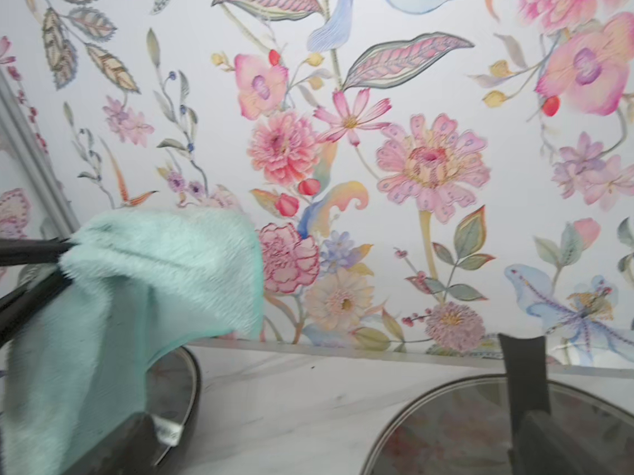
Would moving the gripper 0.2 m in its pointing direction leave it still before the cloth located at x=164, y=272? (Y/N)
N
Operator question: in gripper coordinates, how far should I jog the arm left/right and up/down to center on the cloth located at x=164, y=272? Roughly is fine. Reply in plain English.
The alignment correction needed for the cloth located at x=164, y=272 in the end effector's frame is 4 in to the left and 1 in down.
